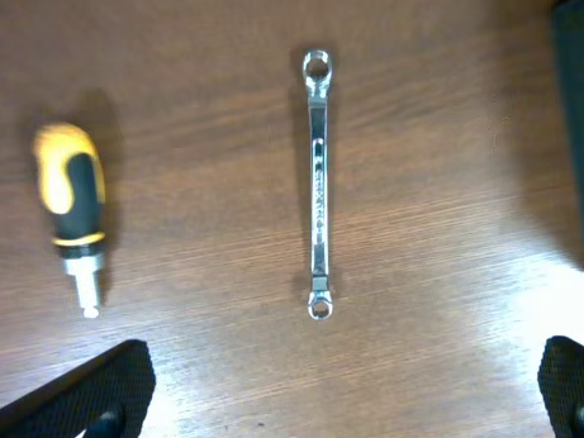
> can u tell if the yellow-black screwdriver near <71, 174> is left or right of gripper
left
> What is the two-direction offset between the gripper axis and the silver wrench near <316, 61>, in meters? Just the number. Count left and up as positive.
[0.020, 0.046]
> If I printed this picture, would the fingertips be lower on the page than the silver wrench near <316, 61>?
yes
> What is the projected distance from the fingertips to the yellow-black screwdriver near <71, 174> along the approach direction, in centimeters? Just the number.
13.8
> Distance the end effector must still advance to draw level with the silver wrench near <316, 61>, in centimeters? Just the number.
19.2
